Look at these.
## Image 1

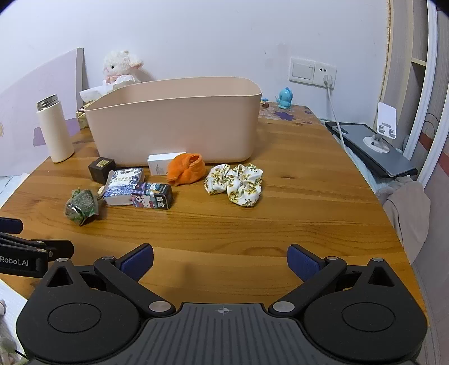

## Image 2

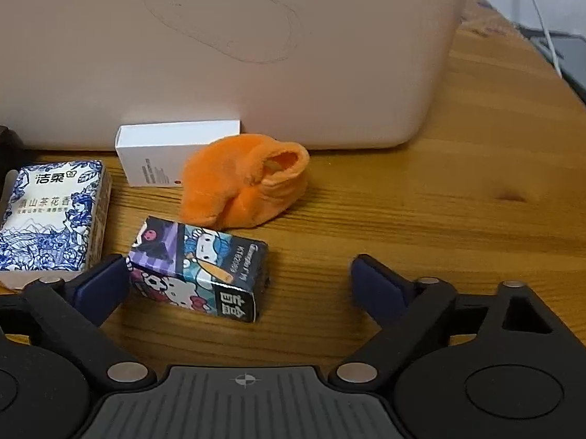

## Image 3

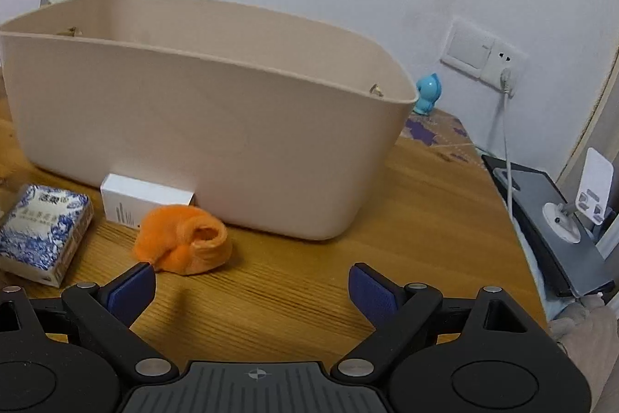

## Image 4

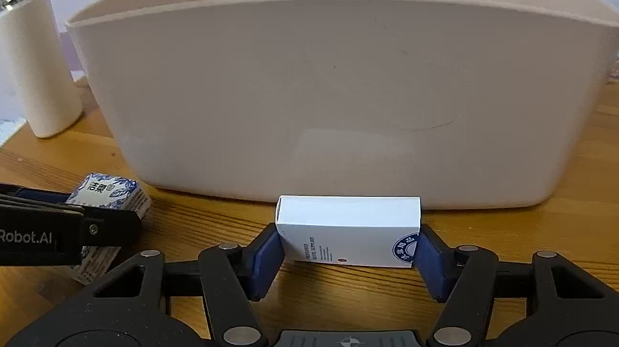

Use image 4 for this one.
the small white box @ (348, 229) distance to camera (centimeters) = 12.3
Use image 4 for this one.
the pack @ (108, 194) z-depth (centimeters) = 15.2
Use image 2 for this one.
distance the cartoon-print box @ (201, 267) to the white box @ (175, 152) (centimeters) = 6.2
